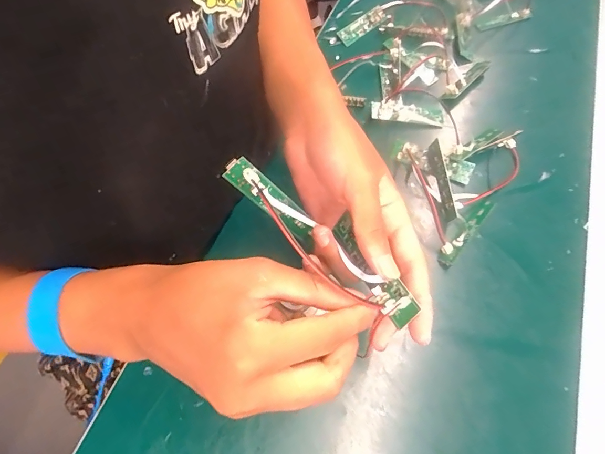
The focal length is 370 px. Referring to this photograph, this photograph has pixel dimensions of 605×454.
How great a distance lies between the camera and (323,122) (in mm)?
245

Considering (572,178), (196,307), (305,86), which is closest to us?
(196,307)

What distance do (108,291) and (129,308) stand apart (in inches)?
0.72

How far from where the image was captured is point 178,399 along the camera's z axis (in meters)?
0.294

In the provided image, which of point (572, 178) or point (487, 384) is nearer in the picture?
point (487, 384)

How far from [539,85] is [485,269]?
0.243 meters

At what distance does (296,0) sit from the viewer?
0.315m

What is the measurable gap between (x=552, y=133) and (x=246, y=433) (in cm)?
41.6

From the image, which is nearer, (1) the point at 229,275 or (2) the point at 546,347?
(1) the point at 229,275

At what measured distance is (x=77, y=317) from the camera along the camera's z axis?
8.67 inches

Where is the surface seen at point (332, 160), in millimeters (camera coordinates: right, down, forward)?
(19, -42, 227)

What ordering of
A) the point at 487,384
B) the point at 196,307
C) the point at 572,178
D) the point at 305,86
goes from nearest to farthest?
1. the point at 196,307
2. the point at 305,86
3. the point at 487,384
4. the point at 572,178

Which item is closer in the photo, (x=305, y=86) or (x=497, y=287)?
(x=305, y=86)

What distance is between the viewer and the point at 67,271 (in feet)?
0.766

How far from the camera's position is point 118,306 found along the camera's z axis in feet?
0.684

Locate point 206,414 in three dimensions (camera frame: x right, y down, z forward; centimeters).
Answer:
(-7.2, 14.0, 28.9)

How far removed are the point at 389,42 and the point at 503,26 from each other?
16.6 centimetres

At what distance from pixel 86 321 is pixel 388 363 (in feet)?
0.709

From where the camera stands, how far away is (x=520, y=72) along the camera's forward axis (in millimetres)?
432

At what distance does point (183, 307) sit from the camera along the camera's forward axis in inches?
7.42

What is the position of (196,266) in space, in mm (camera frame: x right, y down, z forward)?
(-58, 21, 207)

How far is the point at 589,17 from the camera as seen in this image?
0.447 m

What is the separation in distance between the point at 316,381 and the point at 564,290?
0.259m
